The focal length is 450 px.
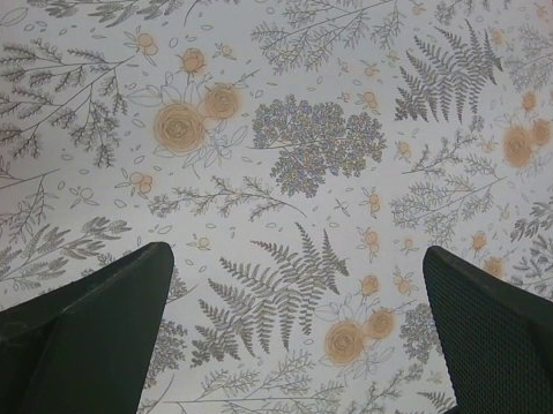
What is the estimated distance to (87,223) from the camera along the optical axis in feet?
1.11

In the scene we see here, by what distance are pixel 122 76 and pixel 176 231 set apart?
0.12 m

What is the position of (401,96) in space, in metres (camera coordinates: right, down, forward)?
(0.121, -0.108, 0.433)

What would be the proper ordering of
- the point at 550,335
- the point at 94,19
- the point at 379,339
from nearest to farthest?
the point at 550,335
the point at 94,19
the point at 379,339

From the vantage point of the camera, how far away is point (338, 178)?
40.9 cm

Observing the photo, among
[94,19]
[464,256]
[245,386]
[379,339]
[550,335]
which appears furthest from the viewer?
[464,256]

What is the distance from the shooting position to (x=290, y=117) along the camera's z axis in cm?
39.3

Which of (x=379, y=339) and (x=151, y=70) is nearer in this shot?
(x=151, y=70)

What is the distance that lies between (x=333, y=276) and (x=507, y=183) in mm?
231

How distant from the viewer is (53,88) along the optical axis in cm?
33.0

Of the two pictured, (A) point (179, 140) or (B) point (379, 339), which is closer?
(A) point (179, 140)

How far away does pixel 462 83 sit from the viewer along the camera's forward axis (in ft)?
1.50

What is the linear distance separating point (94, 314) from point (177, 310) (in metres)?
0.27

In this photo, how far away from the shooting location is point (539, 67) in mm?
499

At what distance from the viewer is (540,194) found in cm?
49.9

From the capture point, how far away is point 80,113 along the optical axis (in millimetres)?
336

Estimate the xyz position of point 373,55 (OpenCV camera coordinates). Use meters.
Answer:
(0.092, -0.143, 0.422)

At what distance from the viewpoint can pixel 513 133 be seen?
19.06 inches

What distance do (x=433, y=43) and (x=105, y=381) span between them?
44.5 centimetres

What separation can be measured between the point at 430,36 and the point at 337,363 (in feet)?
1.09

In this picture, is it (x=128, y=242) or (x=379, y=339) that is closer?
(x=128, y=242)

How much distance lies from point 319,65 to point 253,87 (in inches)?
2.62

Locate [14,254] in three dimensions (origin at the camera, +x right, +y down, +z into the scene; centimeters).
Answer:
(-18.2, 3.3, 32.2)
